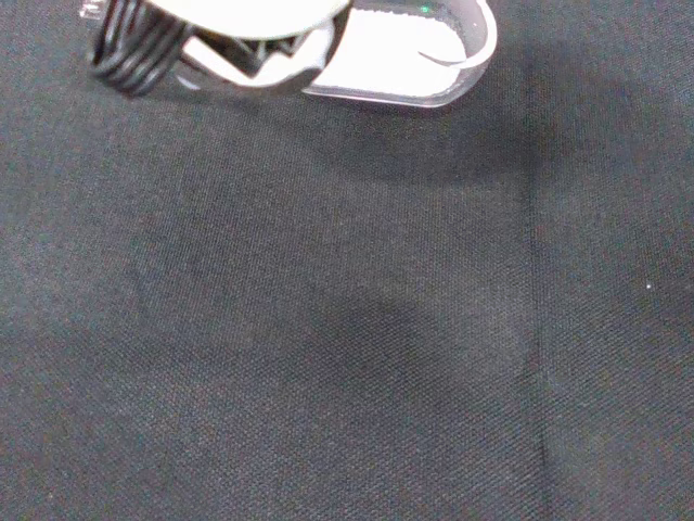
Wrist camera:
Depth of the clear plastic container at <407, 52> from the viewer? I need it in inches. 6.7 in or so.
